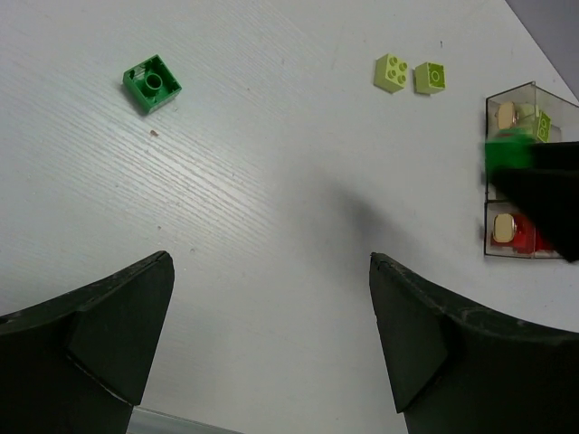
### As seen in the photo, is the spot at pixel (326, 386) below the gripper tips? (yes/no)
Yes

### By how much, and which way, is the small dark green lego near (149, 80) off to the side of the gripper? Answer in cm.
Left: 10.3 cm

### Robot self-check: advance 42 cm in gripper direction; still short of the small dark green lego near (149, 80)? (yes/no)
No

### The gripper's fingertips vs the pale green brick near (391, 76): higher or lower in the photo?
Lower

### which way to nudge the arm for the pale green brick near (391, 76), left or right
Right

